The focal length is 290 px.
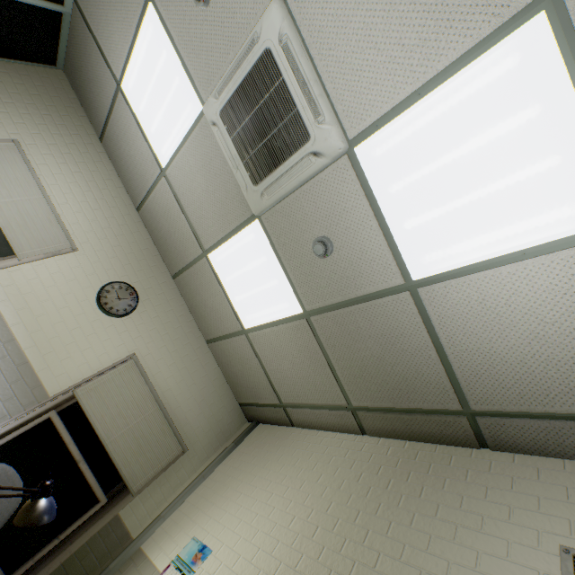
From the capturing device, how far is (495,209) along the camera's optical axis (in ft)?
4.96

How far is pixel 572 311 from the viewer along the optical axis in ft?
4.82

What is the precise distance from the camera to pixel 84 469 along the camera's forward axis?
2938 mm

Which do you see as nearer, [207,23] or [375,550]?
[375,550]

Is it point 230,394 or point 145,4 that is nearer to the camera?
point 145,4

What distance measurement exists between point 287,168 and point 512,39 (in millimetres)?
1315

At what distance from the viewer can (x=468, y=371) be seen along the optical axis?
1.91 meters

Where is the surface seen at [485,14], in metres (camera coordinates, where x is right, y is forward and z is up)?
(0.88, 1.28, 1.21)

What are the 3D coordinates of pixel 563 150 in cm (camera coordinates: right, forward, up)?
(123, 128, 61)

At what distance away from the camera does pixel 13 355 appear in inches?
108

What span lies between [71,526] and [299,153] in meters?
3.97

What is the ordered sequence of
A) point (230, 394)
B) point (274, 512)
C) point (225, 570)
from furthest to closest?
1. point (230, 394)
2. point (274, 512)
3. point (225, 570)

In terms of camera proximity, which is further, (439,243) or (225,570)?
(225,570)

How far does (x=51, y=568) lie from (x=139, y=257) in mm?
3115

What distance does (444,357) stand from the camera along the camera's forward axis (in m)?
1.99

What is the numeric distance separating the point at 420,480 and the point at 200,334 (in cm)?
302

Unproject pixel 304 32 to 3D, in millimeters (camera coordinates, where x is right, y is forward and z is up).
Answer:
(102, 1768, 1566)

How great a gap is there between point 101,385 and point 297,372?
210cm

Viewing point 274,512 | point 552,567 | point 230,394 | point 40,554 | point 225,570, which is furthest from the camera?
point 230,394

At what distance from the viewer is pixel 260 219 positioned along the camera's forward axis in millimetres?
2568

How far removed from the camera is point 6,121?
10.4 feet

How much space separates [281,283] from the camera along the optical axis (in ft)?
8.80

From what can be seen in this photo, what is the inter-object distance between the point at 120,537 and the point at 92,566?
271 millimetres
